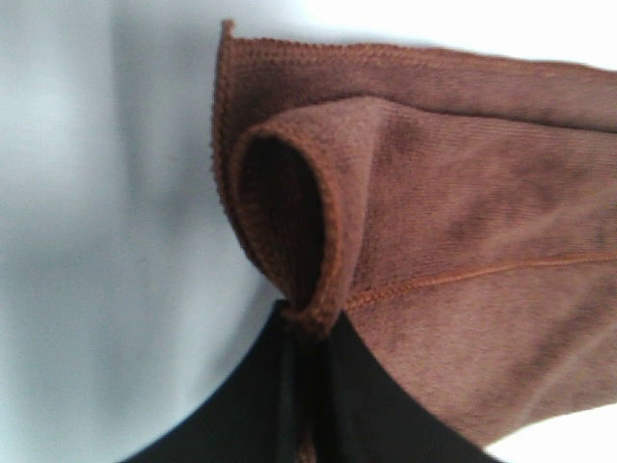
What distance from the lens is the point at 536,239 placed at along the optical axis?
0.199 m

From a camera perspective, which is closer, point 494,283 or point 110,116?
point 110,116

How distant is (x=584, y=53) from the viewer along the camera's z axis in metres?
0.188

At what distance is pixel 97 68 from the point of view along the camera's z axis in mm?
129

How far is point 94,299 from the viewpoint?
0.144m

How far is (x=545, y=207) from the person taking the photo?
0.193 meters

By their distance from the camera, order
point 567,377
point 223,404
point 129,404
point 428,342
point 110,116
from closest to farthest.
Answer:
point 223,404
point 110,116
point 129,404
point 428,342
point 567,377

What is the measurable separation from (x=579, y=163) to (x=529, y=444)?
140mm

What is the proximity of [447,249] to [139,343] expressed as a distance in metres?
0.114

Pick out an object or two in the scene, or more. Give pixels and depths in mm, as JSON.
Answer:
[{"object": "towel", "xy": [462, 251], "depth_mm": 185}]

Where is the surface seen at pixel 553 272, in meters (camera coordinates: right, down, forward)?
(0.108, 0.027, 0.210)

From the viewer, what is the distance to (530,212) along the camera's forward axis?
0.191m

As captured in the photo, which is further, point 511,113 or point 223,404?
point 511,113

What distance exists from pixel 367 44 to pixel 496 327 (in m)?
0.128

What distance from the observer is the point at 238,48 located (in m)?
0.134

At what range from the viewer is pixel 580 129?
7.47 inches

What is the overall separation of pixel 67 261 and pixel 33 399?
0.045m

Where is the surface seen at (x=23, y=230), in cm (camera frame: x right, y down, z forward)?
(-7.8, 0.5, 13.3)
